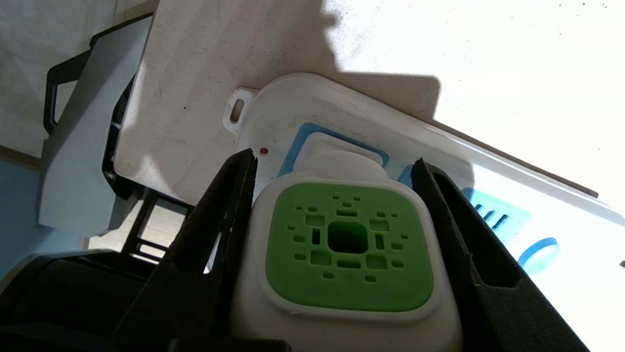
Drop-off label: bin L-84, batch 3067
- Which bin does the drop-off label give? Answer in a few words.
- bin L-84
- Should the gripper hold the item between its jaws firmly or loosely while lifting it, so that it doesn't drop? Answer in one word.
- firmly
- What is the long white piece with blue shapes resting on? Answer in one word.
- table
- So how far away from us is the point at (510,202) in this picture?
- ~14.1 centimeters.
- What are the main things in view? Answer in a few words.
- black gripper jaws, white and green object, long white piece with blue shapes, table
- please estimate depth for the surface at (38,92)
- ~93.8 centimeters.
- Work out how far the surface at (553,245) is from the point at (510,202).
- ~2.8 centimeters.
